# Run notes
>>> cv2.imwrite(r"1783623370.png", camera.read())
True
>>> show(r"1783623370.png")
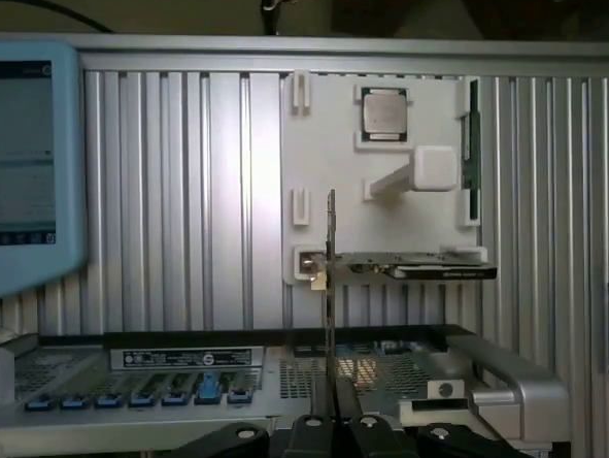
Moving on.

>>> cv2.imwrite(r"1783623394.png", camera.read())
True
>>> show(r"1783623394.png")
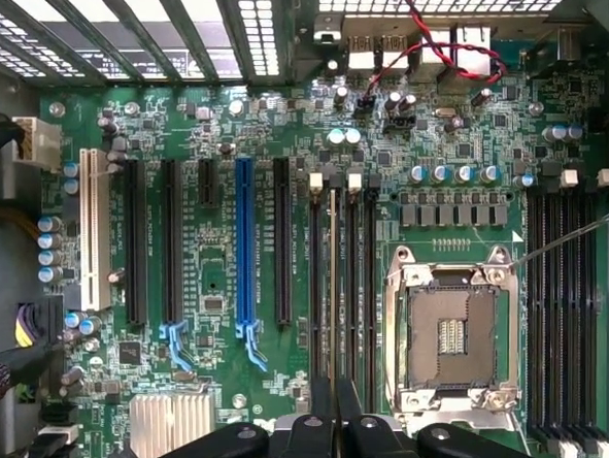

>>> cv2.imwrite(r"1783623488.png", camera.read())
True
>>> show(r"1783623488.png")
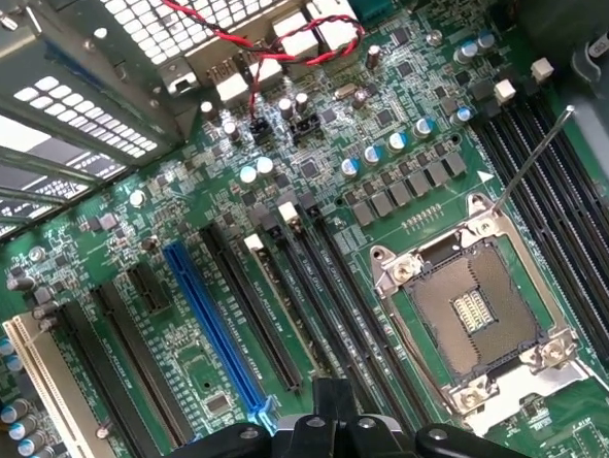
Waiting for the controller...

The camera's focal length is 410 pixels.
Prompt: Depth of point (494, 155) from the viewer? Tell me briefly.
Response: It's about 20.0 centimetres away.

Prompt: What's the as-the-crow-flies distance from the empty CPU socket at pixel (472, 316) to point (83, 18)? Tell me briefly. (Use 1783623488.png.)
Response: Looks like 20.3 centimetres.

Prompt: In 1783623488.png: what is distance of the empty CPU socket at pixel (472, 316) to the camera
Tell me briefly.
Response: Depth: 20.3 centimetres.

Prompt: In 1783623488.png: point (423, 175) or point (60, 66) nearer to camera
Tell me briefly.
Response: I'd say point (60, 66).

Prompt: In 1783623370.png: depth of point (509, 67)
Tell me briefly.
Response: Looks like 43.0 centimetres.

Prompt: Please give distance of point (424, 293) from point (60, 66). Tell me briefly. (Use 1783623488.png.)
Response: Straight line: 17.3 centimetres.

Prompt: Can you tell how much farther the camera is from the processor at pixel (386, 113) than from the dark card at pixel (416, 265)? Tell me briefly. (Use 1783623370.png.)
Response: About 6.4 centimetres further away.

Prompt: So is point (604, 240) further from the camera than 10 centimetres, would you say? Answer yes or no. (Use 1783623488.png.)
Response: Yes

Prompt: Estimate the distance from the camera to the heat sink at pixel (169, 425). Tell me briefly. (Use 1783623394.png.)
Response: 22.0 centimetres or so.

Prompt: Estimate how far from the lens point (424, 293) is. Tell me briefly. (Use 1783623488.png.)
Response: I'd estimate 20.1 centimetres.

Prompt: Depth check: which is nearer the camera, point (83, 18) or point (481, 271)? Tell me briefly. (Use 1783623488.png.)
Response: Point (83, 18), I think.

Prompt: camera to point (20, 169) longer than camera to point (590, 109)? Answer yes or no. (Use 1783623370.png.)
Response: No

